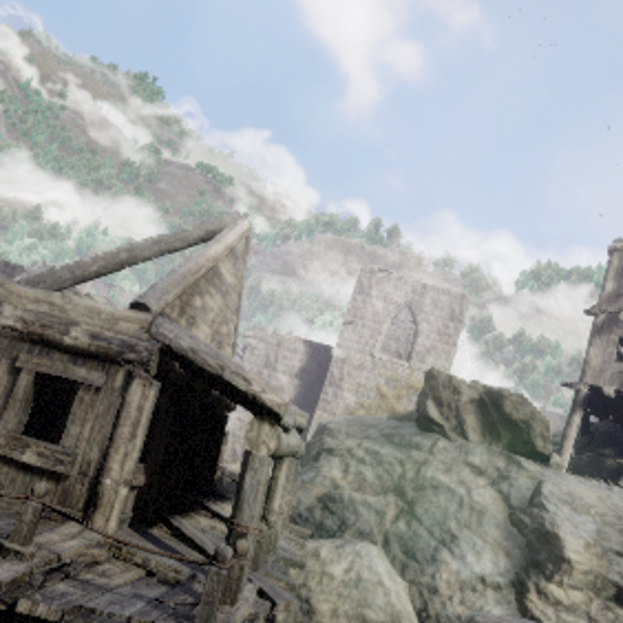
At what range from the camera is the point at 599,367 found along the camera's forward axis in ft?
81.0

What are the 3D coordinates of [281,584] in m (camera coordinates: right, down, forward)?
(-0.43, 4.44, 12.79)

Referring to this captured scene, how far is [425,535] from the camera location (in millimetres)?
19766

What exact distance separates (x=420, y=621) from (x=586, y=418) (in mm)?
10959

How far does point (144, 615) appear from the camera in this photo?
27.2 ft

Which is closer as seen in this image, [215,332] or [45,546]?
[45,546]

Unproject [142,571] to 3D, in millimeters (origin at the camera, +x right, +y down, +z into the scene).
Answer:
(-2217, 3379, 10378)

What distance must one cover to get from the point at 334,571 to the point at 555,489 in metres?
6.01

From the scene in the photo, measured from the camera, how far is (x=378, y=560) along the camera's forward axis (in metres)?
18.5

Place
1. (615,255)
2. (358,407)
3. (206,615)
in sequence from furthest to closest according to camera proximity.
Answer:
(358,407) → (615,255) → (206,615)

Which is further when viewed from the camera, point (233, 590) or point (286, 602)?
point (286, 602)

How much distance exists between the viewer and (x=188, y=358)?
36.6 feet

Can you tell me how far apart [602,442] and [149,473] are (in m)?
18.7

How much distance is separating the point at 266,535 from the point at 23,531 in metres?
5.39

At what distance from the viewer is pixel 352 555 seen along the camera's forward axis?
18.5 m

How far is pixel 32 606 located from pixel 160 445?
18.5 ft

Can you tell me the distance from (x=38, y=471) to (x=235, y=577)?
3.48 m

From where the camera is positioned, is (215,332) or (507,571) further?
(507,571)

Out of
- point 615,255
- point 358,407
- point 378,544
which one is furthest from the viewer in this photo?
point 358,407

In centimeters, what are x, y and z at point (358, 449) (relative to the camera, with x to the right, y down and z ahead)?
(160, 420, 2335)

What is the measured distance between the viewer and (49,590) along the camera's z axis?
8376 millimetres

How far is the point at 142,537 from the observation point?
471 inches

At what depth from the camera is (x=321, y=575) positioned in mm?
18234
